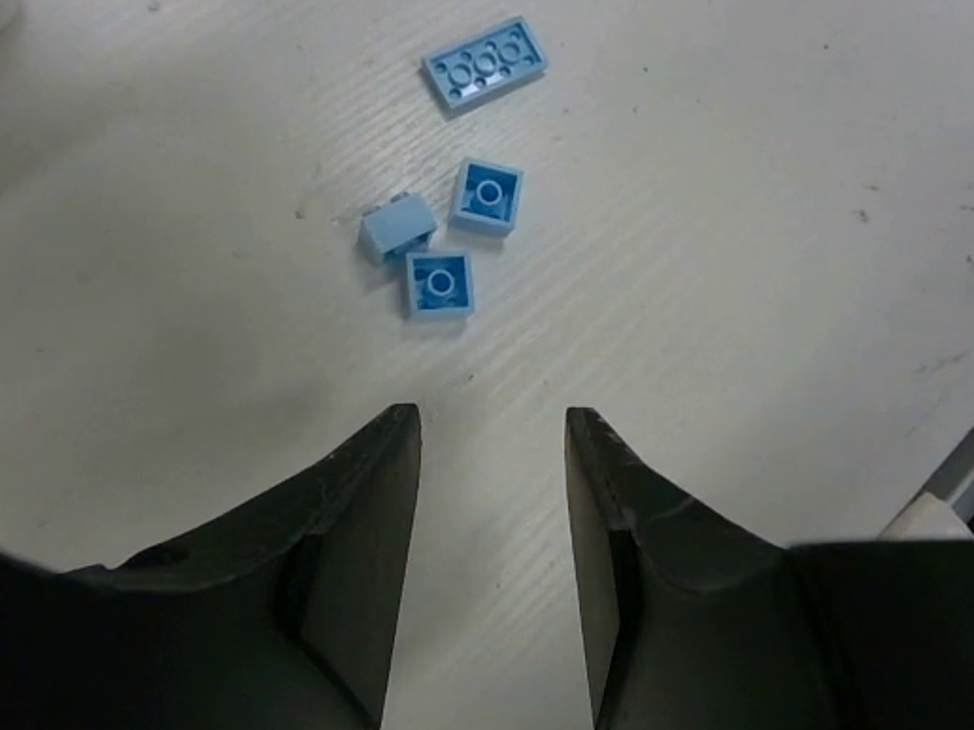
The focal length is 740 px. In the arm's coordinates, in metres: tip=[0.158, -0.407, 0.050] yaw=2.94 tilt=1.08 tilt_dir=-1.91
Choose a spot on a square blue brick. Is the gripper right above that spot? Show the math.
Square blue brick: pixel (399, 227)
Spot straight below the gripper: (467, 433)
Error right in the picture: about -0.020 m
Error up in the picture: about 0.048 m
Picture right, in the arm's axes = (cos(yaw), sin(yaw)) = (cos(2.94), sin(2.94)) = (-0.980, 0.200)
Picture up, in the arm's axes = (-sin(yaw), cos(yaw)) = (-0.200, -0.980)
Move = error right * picture right + error up * picture up = -0.020 * (-0.980, 0.200) + 0.048 * (-0.200, -0.980) = (0.010, -0.051) m
New position = tip + move = (0.158, -0.407) + (0.010, -0.051) = (0.168, -0.458) m
Length of the move = sqrt(0.010^2 + (-0.051)^2) = 0.052 m
Lined up (within 0.02 m)? 0.052 >= 0.02, so no
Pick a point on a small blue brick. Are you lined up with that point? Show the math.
Small blue brick: pixel (478, 68)
Spot straight below the gripper: (467, 433)
Error right in the picture: about 0.001 m
Error up in the picture: about 0.097 m
Picture right, in the arm's axes = (cos(yaw), sin(yaw)) = (cos(2.94), sin(2.94)) = (-0.980, 0.200)
Picture up, in the arm's axes = (-sin(yaw), cos(yaw)) = (-0.200, -0.980)
Move = error right * picture right + error up * picture up = 0.001 * (-0.980, 0.200) + 0.097 * (-0.200, -0.980) = (-0.020, -0.095) m
New position = tip + move = (0.158, -0.407) + (-0.020, -0.095) = (0.138, -0.502) m
Length of the move = sqrt((-0.020)^2 + (-0.095)^2) = 0.097 m
Lined up (within 0.02 m)? 0.097 >= 0.02, so no
